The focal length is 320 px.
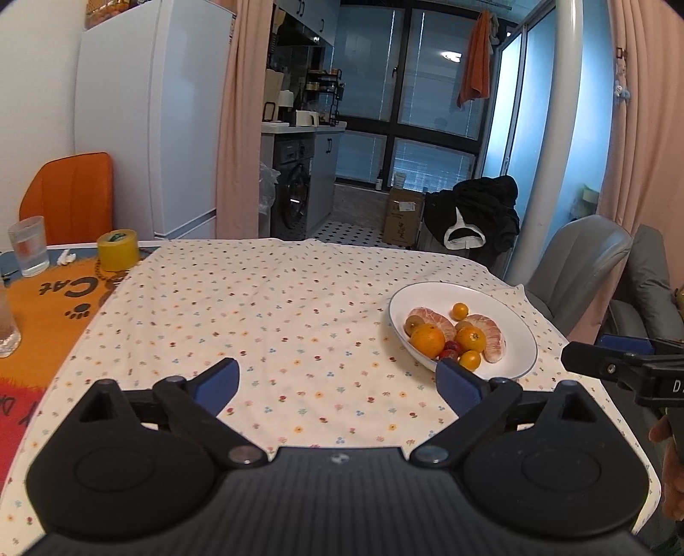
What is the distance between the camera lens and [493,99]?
6.801ft

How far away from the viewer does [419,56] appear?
7.235 feet

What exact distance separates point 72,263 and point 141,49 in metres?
0.744

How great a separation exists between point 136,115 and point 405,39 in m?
2.491

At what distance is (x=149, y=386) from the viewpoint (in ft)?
0.854

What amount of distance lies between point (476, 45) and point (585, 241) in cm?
157.9

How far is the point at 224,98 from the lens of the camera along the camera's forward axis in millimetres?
1019

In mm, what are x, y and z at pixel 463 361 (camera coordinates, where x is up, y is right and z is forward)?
(-88, 146, 346)

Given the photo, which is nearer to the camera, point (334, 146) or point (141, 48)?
point (141, 48)

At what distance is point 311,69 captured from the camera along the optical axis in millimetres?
2420

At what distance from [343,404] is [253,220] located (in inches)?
49.14

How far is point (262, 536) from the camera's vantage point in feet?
0.124

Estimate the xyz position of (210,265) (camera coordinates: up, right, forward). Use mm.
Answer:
(34, -217, 507)

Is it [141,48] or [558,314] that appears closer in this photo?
[141,48]

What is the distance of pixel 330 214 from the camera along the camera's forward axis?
9.719 feet

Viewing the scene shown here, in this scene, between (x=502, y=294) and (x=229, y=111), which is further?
(x=229, y=111)

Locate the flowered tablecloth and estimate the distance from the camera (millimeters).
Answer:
(257, 308), 420 millimeters

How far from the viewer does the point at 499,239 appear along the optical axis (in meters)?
1.200
